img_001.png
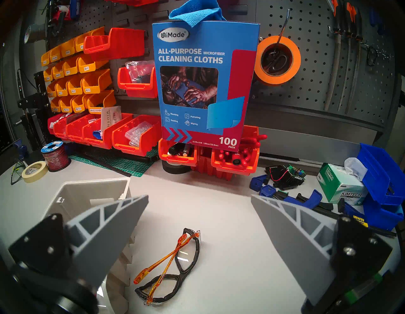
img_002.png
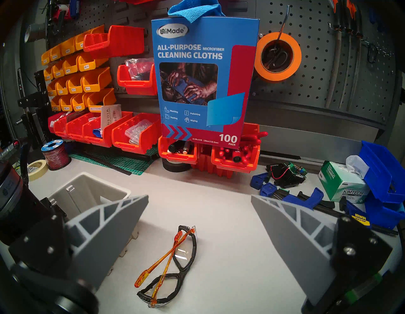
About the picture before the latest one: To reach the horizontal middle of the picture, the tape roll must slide left.
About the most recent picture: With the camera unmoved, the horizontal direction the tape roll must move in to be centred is left.
